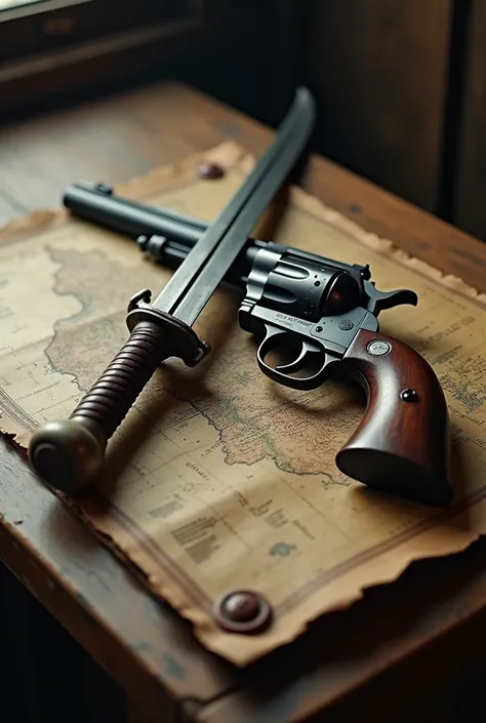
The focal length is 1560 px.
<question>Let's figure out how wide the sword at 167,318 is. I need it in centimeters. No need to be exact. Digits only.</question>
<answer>5</answer>
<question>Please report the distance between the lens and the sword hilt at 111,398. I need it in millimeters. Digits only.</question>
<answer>833</answer>
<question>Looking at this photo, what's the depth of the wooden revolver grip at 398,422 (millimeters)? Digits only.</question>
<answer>817</answer>
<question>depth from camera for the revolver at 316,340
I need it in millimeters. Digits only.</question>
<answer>900</answer>
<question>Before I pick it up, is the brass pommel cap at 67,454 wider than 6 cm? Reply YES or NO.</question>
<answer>NO</answer>
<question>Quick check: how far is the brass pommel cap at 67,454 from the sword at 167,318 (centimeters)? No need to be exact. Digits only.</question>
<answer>12</answer>
